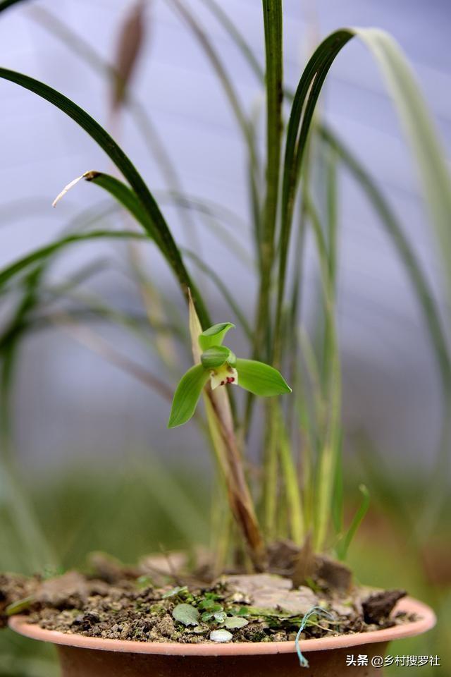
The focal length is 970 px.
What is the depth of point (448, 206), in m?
0.276
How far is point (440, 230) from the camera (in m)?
0.271
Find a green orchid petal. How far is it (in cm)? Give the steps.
Pixel: (187, 395)
Edge pixels: (173, 427), (201, 364)
Span in the image = sqrt((201 - 173)^2 + (427 - 364)^2) = 69 px
True span ≈ 2.6 cm
Distance = focal length * true span / span in the image = 970 * 2.6 / 69 = 36.6 cm
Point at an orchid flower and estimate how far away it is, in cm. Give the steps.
Pixel: (221, 374)
Edge pixels: (176, 388), (273, 367)
Span in the image = sqrt((273 - 176)^2 + (388 - 367)^2) = 99 px
True span ≈ 3.8 cm
Distance = focal length * true span / span in the image = 970 * 3.8 / 99 = 37.2 cm
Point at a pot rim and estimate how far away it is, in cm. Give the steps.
Pixel: (237, 647)
Edge pixels: (12, 629), (435, 622)
Span in the image = sqrt((435 - 12)^2 + (629 - 622)^2) = 423 px
True span ≈ 15.4 cm
Distance = focal length * true span / span in the image = 970 * 15.4 / 423 = 35.3 cm
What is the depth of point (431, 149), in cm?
28.8
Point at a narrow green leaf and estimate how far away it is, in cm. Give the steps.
Pixel: (354, 523)
Edge pixels: (340, 558), (367, 489)
Span in the image = sqrt((367 - 340)^2 + (558 - 489)^2) = 74 px
True span ≈ 3.3 cm
Distance = focal length * true span / span in the image = 970 * 3.3 / 74 = 43.3 cm
